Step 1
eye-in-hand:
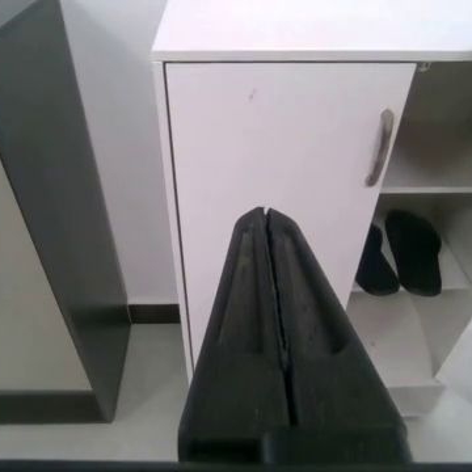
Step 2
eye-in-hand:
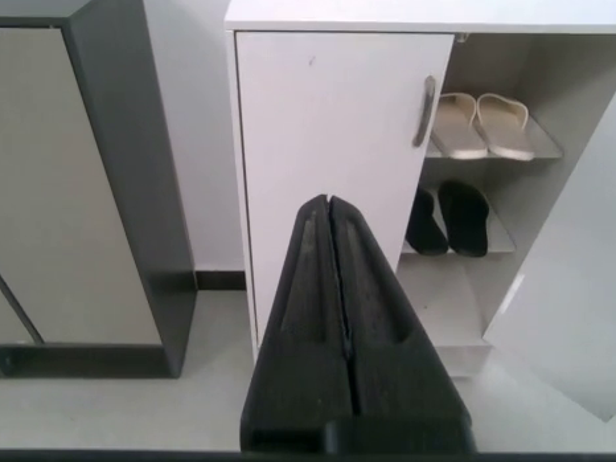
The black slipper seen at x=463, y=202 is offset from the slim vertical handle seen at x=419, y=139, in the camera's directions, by 17.8 centimeters to the right, 6.5 centimeters down and 30.4 centimeters forward.
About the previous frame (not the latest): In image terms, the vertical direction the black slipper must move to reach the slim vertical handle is up.
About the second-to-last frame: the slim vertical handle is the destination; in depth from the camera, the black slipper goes closer
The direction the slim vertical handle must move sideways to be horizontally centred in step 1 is left.
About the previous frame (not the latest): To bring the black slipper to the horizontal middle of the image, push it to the left.
